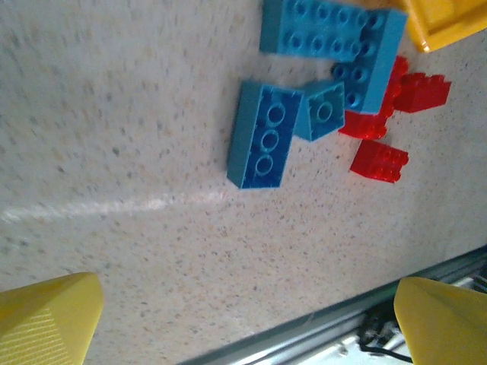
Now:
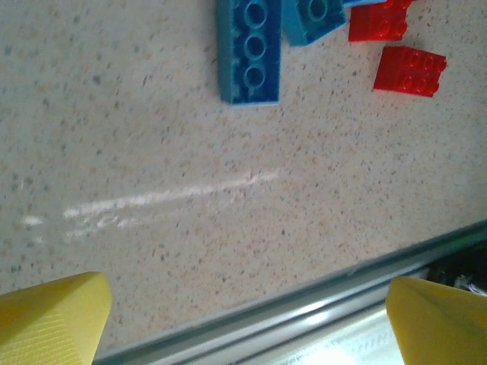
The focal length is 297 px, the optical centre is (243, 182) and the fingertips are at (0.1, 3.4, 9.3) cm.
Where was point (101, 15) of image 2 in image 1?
[133, 95]
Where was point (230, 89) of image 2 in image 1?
[241, 174]
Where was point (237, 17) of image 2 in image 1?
[260, 116]
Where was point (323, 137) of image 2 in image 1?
[303, 207]
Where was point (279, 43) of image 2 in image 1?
[290, 139]
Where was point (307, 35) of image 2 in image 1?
[312, 133]
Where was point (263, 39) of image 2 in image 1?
[278, 135]
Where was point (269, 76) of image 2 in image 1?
[276, 165]
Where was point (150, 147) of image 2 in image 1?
[153, 213]
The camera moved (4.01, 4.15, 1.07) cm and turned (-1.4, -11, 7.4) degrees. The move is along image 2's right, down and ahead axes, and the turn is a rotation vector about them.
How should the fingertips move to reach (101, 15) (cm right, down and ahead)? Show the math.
In image 1: (133, 95)
Lens distortion: small
Corrected for the turn = (133, 95) rotated by (1.4, 11, -7.4) degrees = (184, 103)
Disparity in y = 103 − 15 = 88 px
Pixels from centre = 103 − 182 = -79 px
Depth = (focal length × move down − pixels from centre × move ahead) / disparity = (297 × 4.15 − (-79) × 1.07) / 88 = (1232.55 − (-84.53)) / 88 = 1317.08 / 88 = 15.0 cm
Right of the camera = (x − centre x) × depth / focal length = (101 − 243) × 15.0 / 297 = -7.2 cm
Down from the camera = (y − centre y) × depth / focal length = (15 − 182) × 15.0 / 297 = -8.4 cm
From the fingertips = (right, down, depth) − fingertips = (-7.2, -8.4, 15.0) − (0.1, 3.4, 9.3) = (-7.3, -11.8, 5.7) cm
Would the fingertips close on that exact spot? no
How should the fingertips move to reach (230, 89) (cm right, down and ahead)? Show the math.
In image 1: (241, 174)
Lens distortion: small
Corrected for the turn = (241, 174) rotated by (1.4, 11, -7.4) degrees = (297, 163)
Disparity in y = 163 − 89 = 74 px
Pixels from centre = 163 − 182 = -19 px
Depth = (focal length × move down − pixels from centre × move ahead) / disparity = (297 × 4.15 − (-19) × 1.07) / 74 = (1232.55 − (-20.33)) / 74 = 1252.88 / 74 = 16.9 cm
Right of the camera = (x − centre x) × depth / focal length = (230 − 243) × 16.9 / 297 = -0.7 cm
Down from the camera = (y − centre y) × depth / focal length = (89 − 182) × 16.9 / 297 = -5.3 cm
From the fingertips = (right, down, depth) − fingertips = (-0.7, -5.3, 16.9) − (0.1, 3.4, 9.3) = (-0.8, -8.7, 7.6) cm
Would the fingertips close on that exact spot? no
